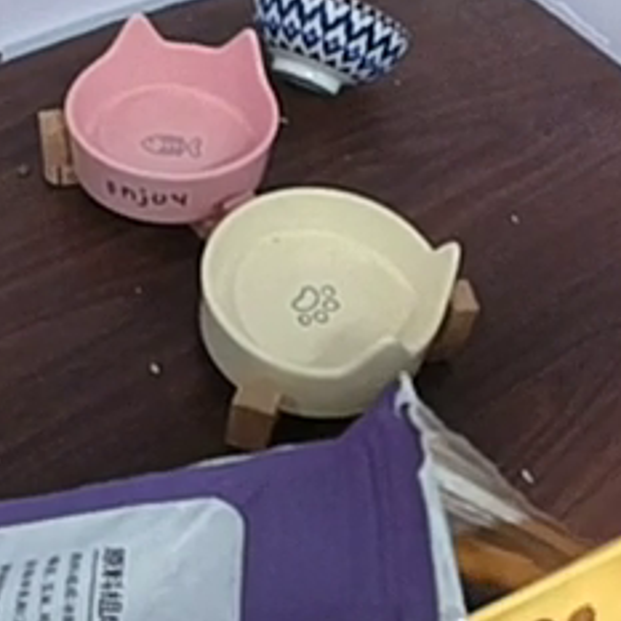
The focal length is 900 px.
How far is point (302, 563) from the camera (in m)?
0.149
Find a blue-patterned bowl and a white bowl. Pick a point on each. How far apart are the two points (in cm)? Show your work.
Blue-patterned bowl: pixel (326, 35), depth ≈ 54.2 cm
White bowl: pixel (326, 294), depth ≈ 48.1 cm
Difference in the image plane ≈ 17.7 cm
Depth difference = 54.2 - 48.1 = 6.1 cm
Total distance = √(difference in the image plane² + depth difference²) = √(17.7² + 6.1²) = 18.7 cm
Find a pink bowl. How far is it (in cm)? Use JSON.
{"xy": [171, 121], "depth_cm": 53.2}
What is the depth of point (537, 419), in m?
0.497
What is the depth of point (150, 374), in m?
0.460
